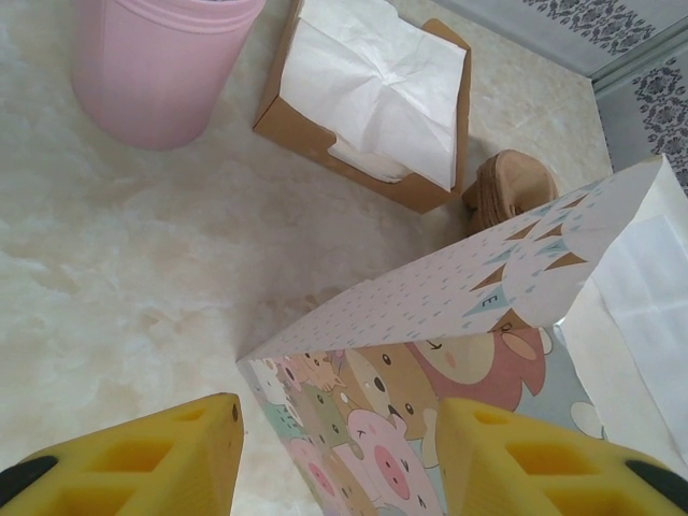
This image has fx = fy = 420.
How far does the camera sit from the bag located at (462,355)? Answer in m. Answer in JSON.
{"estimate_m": 0.134}

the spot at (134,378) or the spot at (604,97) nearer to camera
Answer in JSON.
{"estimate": "spot at (134,378)"}

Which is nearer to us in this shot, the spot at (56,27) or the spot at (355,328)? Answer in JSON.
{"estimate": "spot at (355,328)"}

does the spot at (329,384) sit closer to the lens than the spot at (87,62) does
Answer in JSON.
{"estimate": true}

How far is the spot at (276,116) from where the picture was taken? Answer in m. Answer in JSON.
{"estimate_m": 0.359}

